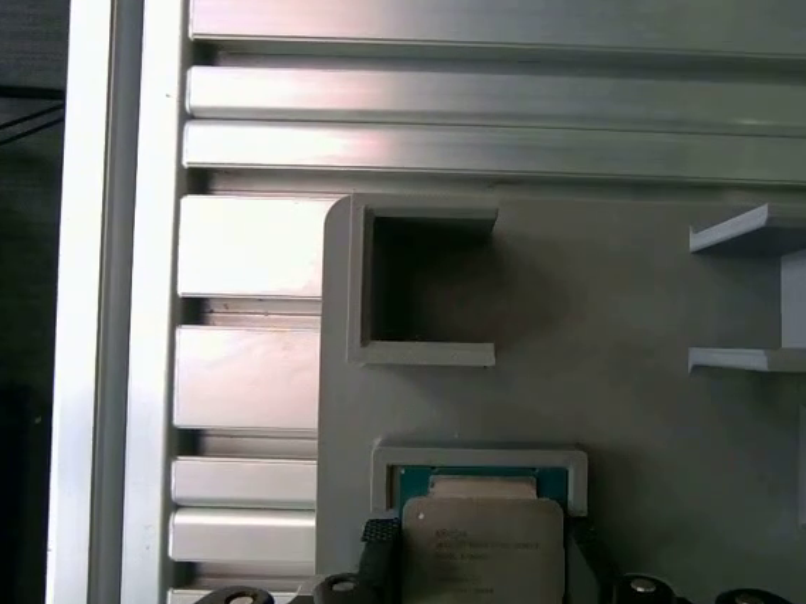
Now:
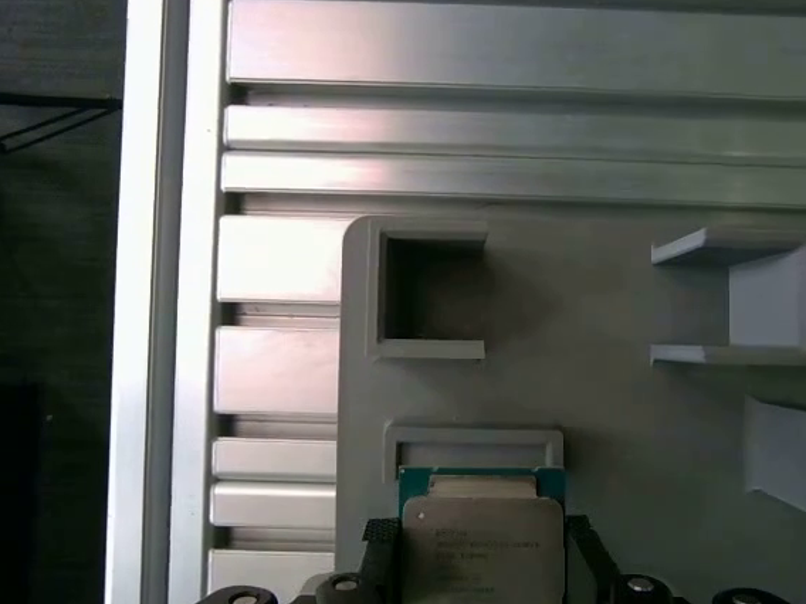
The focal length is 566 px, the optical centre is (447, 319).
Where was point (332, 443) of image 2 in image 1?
[313, 463]
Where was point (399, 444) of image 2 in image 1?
[390, 467]
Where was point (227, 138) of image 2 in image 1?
[190, 104]
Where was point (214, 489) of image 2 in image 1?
[174, 518]
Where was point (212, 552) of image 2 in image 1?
[171, 592]
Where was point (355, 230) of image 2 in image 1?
[338, 210]
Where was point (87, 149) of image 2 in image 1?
hidden
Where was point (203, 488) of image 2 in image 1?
[161, 517]
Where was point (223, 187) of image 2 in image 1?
[185, 162]
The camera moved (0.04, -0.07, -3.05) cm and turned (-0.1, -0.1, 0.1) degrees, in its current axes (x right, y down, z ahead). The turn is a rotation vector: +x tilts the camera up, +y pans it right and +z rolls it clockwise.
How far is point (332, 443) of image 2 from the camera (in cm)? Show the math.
In image 1: (313, 463)
Lens distortion: small
Without the rotation = (313, 463) rotated by (0.1, 0.1, -0.1) degrees = (314, 462)
Parallax in y = 462 - 443 = 19 px
Pixels from centre = 462 - 319 = 143 px
Depth = (focal length * move down - pixels from centre * move ahead) / parallax = (566 * (-0.07) - 143 * (-3.05)) / 19 = (-39.62 - (-436.15)) / 19 = 396.53 / 19 = 20.9 cm
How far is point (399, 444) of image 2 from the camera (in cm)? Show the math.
In image 1: (390, 467)
Lens distortion: small
Without the rotation = (390, 467) rotated by (0.1, 0.1, -0.1) degrees = (391, 466)
Parallax in y = 466 - 444 = 22 px
Pixels from centre = 466 - 319 = 147 px
Depth = (focal length * move down - pixels from centre * move ahead) / parallax = (566 * (-0.07) - 147 * (-3.05)) / 22 = (-39.62 - (-448.35)) / 22 = 408.73 / 22 = 18.6 cm
